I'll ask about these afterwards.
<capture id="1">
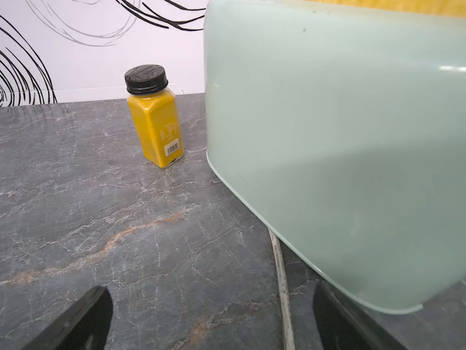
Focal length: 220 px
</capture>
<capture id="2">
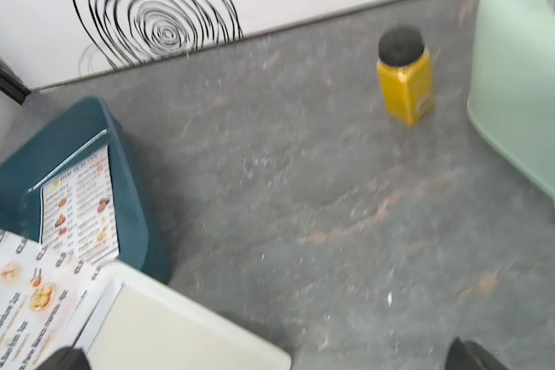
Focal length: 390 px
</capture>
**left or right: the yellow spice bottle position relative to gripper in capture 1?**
left

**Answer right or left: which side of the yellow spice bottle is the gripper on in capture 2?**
left

